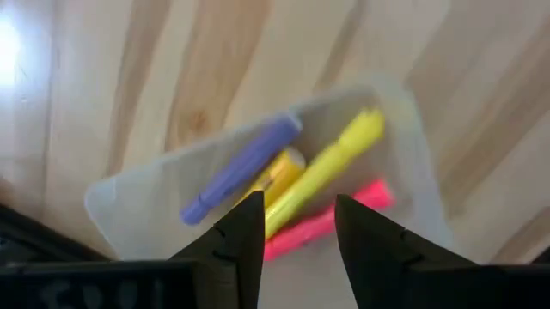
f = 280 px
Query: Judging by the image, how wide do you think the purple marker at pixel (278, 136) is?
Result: 2.0 cm
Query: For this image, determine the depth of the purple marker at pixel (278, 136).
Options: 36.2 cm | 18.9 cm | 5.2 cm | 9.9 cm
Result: 18.9 cm
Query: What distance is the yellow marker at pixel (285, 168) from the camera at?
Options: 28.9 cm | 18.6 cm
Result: 18.6 cm
